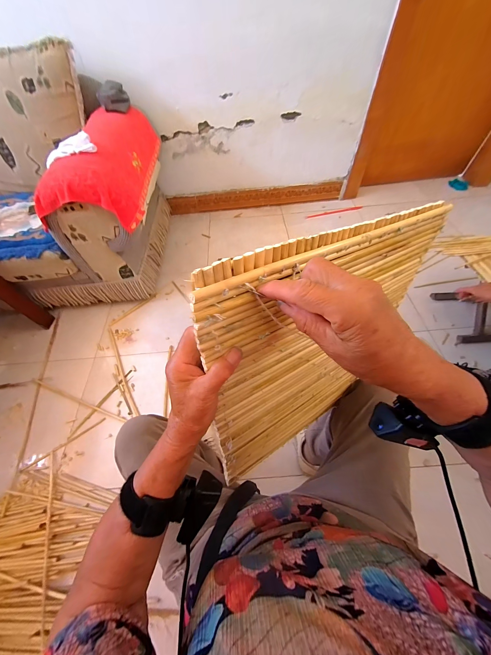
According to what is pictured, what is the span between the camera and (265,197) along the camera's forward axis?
4.700 ft

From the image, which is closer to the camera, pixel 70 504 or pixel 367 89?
pixel 70 504

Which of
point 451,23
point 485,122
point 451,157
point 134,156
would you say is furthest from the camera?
point 451,157

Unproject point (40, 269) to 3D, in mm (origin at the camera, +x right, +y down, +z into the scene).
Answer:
(-795, -227, 889)

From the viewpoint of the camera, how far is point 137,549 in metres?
0.23

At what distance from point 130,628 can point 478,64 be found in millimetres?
2068

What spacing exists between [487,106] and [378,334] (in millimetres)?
1903

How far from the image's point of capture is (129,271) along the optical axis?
0.98 meters

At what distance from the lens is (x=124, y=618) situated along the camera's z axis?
8.01 inches

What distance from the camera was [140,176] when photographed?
88.6cm

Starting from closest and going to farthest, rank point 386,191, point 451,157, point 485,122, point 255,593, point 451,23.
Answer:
point 255,593
point 451,23
point 485,122
point 451,157
point 386,191

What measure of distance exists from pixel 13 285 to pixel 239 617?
49.54 inches

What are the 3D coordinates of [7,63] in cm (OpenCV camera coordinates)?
(-85.7, -95.2, 82.6)

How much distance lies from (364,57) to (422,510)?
1698 millimetres

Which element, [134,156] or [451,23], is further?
[451,23]

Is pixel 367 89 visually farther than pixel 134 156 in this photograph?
Yes

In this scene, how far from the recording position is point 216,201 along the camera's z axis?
4.745 feet

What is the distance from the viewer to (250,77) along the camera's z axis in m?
1.02

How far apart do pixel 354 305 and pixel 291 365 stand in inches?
6.74

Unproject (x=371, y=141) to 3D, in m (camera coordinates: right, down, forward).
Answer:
(0.669, -0.987, 1.218)

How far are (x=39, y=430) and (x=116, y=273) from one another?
0.67 metres

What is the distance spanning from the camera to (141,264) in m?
1.07

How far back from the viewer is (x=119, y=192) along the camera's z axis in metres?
0.72
